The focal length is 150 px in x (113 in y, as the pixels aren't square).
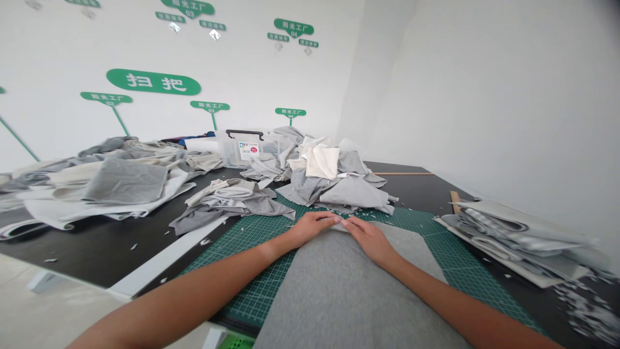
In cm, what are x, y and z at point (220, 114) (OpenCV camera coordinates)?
(-87.5, -78.8, 150.1)

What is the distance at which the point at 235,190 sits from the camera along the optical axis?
18.55 inches

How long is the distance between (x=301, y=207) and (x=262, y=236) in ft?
0.572

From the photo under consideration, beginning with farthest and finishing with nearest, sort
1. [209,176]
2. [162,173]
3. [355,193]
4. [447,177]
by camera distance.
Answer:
[447,177] > [209,176] > [162,173] > [355,193]

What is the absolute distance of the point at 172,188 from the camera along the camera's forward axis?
0.569m

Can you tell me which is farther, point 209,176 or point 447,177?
point 447,177

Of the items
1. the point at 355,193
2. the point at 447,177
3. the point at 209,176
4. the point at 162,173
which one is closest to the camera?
the point at 355,193

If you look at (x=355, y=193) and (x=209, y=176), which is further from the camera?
(x=209, y=176)

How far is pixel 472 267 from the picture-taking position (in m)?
0.342

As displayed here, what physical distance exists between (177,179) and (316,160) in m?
0.580

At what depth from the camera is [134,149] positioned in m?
0.860

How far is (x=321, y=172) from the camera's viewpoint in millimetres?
517

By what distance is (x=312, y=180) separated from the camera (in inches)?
19.73

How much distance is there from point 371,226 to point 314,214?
140mm

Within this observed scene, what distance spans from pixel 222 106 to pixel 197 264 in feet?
5.631

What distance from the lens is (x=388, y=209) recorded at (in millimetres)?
516

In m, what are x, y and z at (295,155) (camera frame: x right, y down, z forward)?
(-0.056, -0.111, 0.718)

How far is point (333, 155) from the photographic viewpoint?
0.573 meters

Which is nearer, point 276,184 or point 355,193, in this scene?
point 355,193

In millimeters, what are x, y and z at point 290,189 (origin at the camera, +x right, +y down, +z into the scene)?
(-66, 87, 615)

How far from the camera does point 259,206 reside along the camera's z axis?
1.554 ft

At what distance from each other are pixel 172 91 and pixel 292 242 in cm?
192.3

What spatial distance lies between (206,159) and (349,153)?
2.600ft
